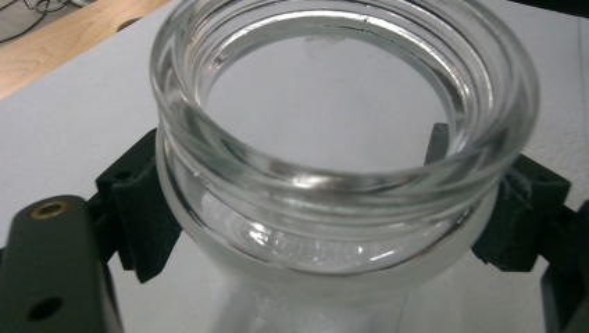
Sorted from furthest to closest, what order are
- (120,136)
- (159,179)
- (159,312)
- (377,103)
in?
(377,103) > (120,136) > (159,312) > (159,179)

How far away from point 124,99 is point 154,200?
18.2 centimetres

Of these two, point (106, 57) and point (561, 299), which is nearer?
point (561, 299)

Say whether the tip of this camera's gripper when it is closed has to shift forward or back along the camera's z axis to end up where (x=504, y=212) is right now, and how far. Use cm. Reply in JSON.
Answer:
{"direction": "back", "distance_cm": 3.0}

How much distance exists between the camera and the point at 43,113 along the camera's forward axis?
0.213m

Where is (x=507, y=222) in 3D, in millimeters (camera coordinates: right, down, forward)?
(54, 14, 76)

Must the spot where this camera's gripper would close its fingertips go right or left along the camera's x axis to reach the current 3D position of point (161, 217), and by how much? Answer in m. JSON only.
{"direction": "left", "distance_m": 0.041}

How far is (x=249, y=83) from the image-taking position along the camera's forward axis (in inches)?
9.61

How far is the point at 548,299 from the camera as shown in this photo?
65mm

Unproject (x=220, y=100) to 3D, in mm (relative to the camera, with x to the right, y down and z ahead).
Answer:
(-57, -51, 231)

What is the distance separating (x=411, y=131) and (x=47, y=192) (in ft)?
0.790

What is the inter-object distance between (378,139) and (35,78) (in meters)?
0.292

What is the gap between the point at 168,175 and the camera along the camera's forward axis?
8.1 cm

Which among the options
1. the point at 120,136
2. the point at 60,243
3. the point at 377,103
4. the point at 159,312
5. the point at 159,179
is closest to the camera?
the point at 60,243

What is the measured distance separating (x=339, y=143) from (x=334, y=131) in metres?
0.012

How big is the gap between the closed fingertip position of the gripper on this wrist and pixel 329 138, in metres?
0.109

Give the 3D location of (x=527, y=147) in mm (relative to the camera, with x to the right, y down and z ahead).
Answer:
(171, -14, 220)

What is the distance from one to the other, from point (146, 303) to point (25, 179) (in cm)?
11.5

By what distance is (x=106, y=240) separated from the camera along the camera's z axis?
0.072 m

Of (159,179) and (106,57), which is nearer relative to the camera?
(159,179)

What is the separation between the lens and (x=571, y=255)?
6.4 cm

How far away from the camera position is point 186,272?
154 mm

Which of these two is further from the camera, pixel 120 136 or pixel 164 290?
pixel 120 136

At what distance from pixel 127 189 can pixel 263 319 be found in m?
0.094

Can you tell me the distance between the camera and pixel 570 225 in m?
0.070

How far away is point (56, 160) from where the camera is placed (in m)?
0.191

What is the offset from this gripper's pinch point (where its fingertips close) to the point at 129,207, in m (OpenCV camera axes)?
(-0.045, 0.015, -0.035)
